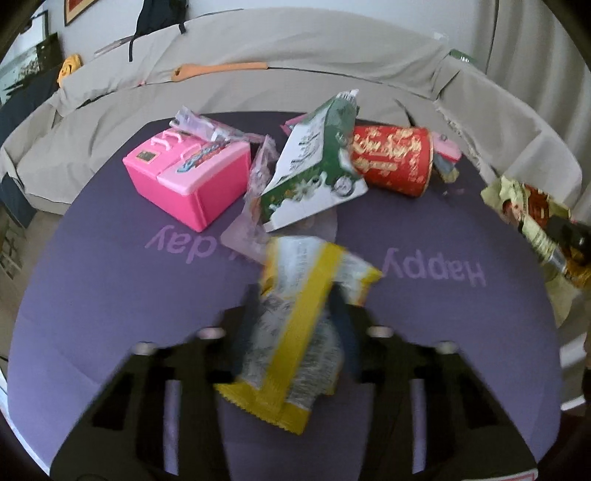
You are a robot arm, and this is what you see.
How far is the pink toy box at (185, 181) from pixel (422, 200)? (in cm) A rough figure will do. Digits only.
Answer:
22
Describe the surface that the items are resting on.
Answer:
The items are resting on a purple surface with lettering printed on it.
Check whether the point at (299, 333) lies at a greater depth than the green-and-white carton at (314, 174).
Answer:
no
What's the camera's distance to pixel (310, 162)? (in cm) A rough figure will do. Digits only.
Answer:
14
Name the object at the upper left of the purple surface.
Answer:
A pink toy box
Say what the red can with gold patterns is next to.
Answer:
The red can is next to a green-and-white carton.
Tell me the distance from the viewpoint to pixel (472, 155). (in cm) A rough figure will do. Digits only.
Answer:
40
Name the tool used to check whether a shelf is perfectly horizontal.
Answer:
A spirit level
